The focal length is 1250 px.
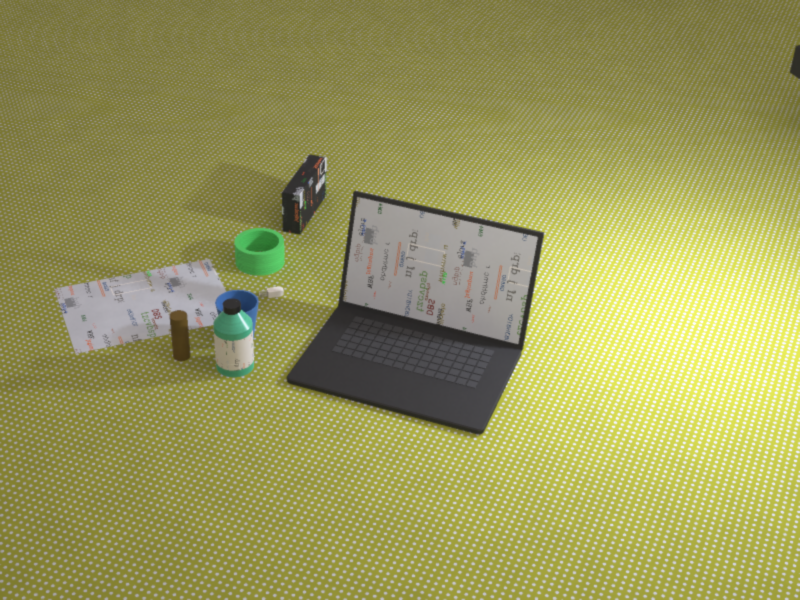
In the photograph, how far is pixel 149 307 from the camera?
2290 millimetres

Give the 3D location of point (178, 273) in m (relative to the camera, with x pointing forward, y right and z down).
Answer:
(2.383, -0.422, -0.051)

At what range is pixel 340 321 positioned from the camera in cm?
225.4

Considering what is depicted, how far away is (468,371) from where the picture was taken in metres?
2.147

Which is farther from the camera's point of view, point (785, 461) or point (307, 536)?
point (785, 461)

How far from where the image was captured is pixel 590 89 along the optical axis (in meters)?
3.095

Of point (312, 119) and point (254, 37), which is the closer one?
point (312, 119)

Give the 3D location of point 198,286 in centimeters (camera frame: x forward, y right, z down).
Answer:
(235.0, -37.9, -2.5)

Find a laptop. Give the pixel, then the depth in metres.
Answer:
[425, 313], 2.245 metres

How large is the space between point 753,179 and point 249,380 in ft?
4.176

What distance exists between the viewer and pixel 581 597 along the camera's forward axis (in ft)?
5.775

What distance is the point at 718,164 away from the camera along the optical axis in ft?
9.194

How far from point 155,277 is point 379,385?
0.535m

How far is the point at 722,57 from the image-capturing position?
129.00 inches

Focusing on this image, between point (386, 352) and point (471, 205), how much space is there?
555 millimetres

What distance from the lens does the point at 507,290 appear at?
218.3 cm

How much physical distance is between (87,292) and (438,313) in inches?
25.83

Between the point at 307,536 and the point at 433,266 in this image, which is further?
the point at 433,266
